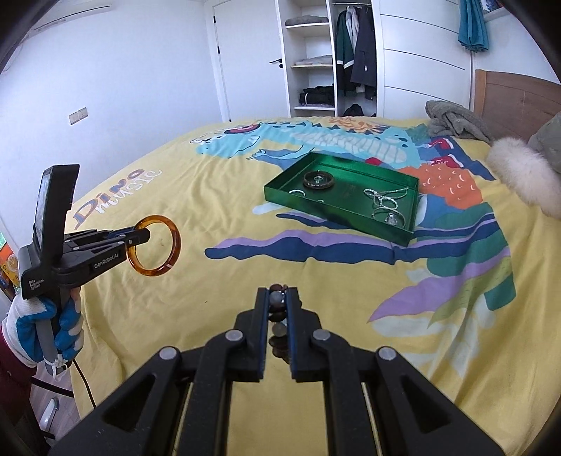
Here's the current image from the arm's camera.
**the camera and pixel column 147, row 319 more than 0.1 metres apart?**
yes

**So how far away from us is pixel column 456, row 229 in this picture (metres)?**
0.300

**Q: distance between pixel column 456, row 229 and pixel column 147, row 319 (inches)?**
21.8

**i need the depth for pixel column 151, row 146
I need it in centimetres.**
170.2

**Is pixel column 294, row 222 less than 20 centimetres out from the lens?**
no

